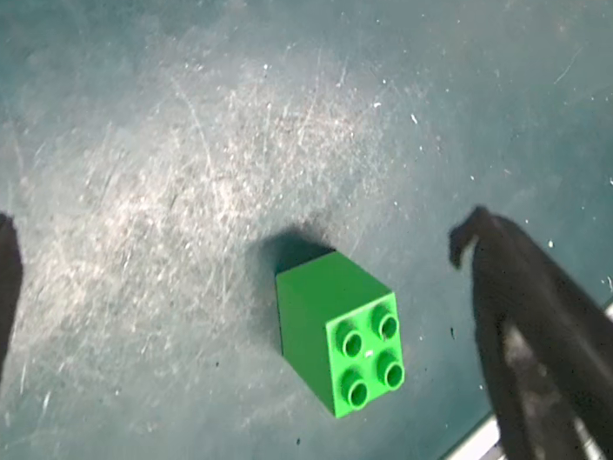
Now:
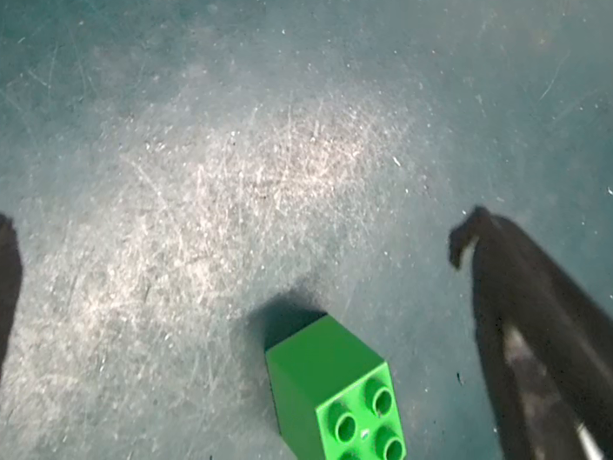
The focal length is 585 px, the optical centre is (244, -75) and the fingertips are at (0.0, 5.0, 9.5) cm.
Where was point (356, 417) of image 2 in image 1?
[362, 336]
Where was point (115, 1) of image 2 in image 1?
out of view
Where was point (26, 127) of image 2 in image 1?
[78, 28]
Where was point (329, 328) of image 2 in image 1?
[338, 261]
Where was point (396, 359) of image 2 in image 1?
[399, 299]
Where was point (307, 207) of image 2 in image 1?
[327, 147]
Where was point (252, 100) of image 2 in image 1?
[286, 38]
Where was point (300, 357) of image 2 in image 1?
[309, 283]
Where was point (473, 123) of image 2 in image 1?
[489, 96]
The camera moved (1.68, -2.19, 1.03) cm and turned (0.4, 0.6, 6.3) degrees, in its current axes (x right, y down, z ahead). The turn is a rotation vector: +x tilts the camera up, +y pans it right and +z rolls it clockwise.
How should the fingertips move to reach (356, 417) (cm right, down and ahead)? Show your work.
Match in image 1: (362, 336)
Lens distortion: small
With the camera's turn undone = (362, 336) rotated by (-0.4, -0.6, -6.3) degrees = (401, 326)
Parallax in y = 326 - 417 = -91 px
Pixels from centre = 326 - (-75) = 401 px
Depth = (focal length × move down - pixels from centre × move ahead) / parallax = (585 × (-2.19) - 401 × 1.03) / (-91) = (-1281.15 - 413.03) / (-91) = -1694.18 / (-91) = 18.6 cm
Right of the camera ≈ 3.6 cm
Down from the camera ≈ 14.7 cm
From the fingertips = (right, down, depth) - fingertips = (3.6, 14.7, 18.6) - (0.0, 5.0, 9.5) = (3.6, 9.7, 9.1) cm
Would the fingertips close on that exact spot? no
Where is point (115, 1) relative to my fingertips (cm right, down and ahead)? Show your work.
Match in image 1: out of view, so can't triangulate
Estimated depth ≈ 21.9 cm
Right of the camera ≈ -4.8 cm
Down from the camera ≈ 2.6 cm
From the fingertips = (right, down, depth) - fingertips = (-4.8, 2.6, 21.9) - (0.0, 5.0, 9.5) = (-4.8, -2.4, 12.4) cm
Would the fingertips close on that exact spot? no
